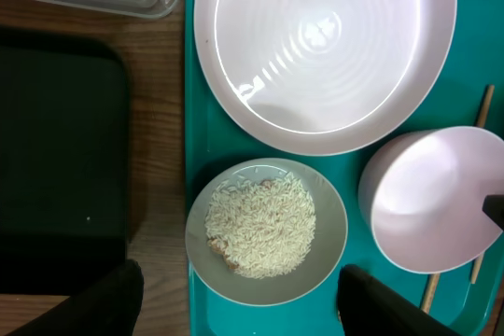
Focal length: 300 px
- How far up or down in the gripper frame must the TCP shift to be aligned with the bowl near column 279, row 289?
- Down 4.9 inches
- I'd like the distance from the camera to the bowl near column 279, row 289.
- 9.7 inches
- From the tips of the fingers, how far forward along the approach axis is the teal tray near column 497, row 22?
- 7.8 inches
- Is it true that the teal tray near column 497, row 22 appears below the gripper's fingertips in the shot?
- No
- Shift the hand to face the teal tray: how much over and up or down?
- Right 8.1 inches, up 2.8 inches
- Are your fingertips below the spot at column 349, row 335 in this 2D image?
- No
